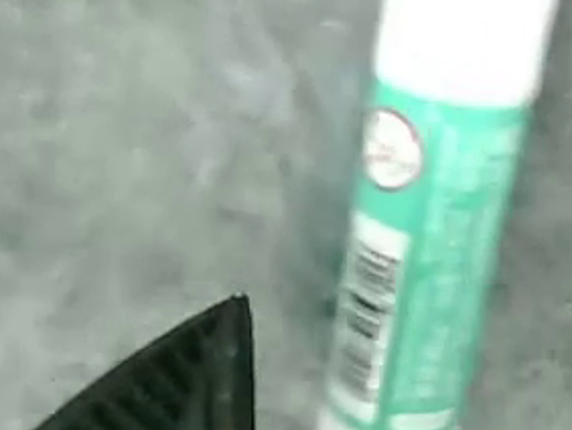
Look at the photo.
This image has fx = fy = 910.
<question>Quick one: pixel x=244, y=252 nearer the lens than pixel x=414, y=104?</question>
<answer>No</answer>
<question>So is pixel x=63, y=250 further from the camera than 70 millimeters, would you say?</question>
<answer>Yes</answer>
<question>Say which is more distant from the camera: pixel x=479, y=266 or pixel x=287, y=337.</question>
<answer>Pixel x=287, y=337</answer>
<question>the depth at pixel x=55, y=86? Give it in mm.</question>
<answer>121 millimeters</answer>
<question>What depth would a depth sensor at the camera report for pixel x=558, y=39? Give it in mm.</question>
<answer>121 millimeters</answer>
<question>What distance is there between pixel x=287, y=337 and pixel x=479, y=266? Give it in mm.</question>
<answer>34 millimeters</answer>
